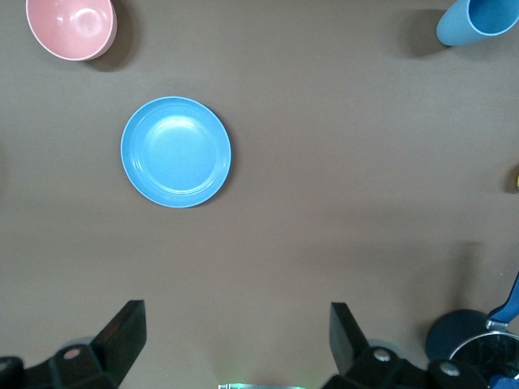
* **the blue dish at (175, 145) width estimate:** 19.8cm
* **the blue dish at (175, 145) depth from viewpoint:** 57.4cm
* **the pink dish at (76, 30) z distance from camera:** 53.1cm
